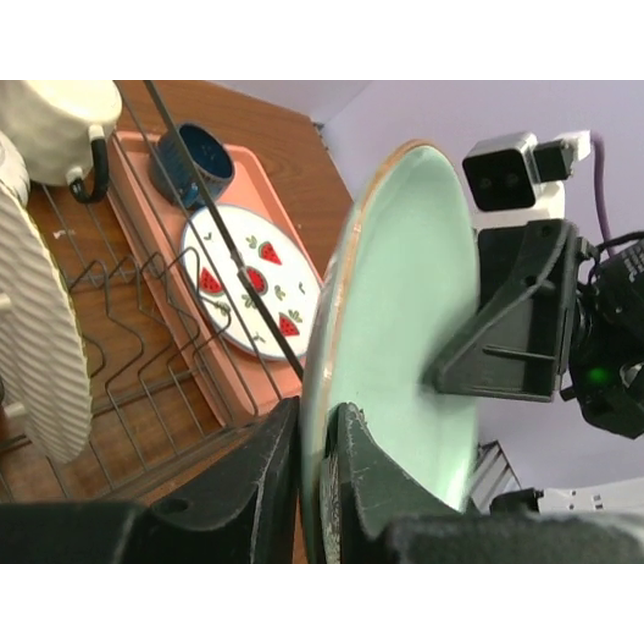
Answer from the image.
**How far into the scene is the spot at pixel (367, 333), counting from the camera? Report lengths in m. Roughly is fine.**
0.18

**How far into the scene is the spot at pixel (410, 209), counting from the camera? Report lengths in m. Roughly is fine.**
0.19

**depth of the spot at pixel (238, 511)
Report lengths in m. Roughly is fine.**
0.07

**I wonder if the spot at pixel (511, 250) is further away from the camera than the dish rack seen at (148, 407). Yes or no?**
No

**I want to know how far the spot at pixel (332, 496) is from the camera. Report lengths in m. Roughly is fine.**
0.12

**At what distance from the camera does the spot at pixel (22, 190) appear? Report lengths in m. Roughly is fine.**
0.37

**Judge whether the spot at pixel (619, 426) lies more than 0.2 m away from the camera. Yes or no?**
Yes

